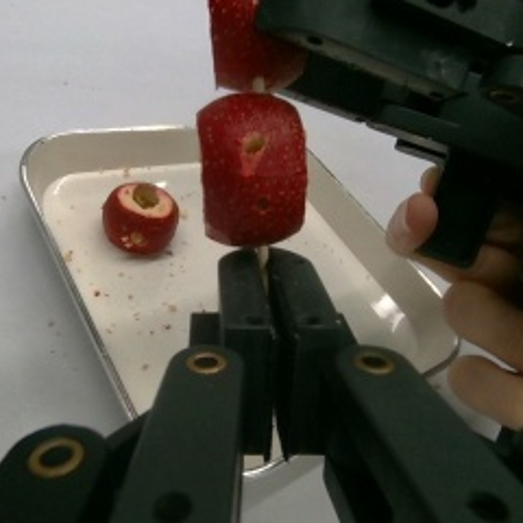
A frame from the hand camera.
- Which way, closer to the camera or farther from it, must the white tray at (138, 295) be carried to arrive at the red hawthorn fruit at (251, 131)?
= closer
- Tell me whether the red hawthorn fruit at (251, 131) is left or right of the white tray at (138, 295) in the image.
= right
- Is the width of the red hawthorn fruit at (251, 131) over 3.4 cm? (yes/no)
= no
